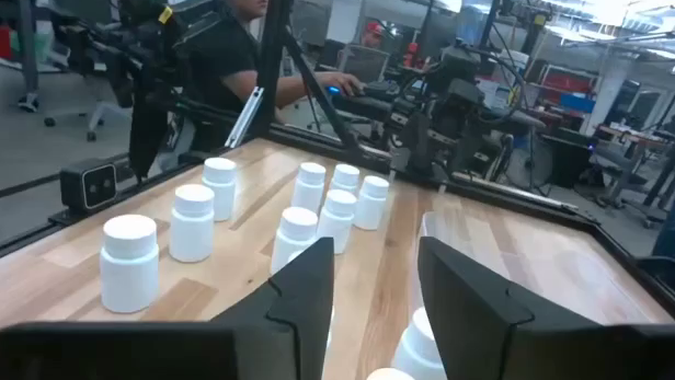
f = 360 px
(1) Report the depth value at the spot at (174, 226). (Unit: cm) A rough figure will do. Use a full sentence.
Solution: The spot at (174, 226) has a depth from the camera of 34 centimetres.
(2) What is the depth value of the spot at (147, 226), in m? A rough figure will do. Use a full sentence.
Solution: From the lens, the spot at (147, 226) is about 0.28 metres away.
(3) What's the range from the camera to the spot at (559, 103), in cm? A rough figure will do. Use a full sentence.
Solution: The camera is separated from the spot at (559, 103) by 362 centimetres.
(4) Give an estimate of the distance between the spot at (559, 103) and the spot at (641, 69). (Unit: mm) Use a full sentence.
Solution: The vector from the spot at (559, 103) to the spot at (641, 69) has a length of 850 millimetres.
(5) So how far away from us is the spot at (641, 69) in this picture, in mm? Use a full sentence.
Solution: The spot at (641, 69) has a depth from the camera of 3528 millimetres.
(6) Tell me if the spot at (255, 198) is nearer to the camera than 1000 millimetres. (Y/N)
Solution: Y
